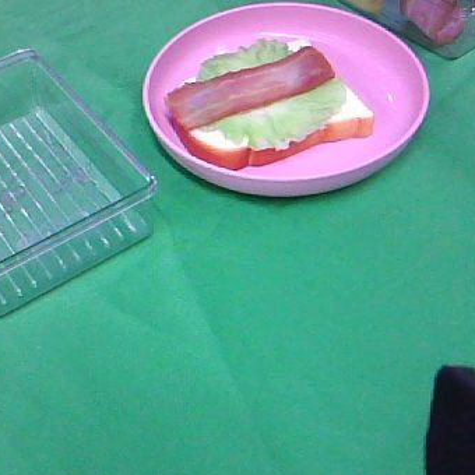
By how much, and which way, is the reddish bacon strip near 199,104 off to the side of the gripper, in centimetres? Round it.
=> Close to 2 cm right.
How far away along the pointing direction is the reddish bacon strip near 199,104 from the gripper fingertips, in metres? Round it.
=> 0.41 m along the approach axis.
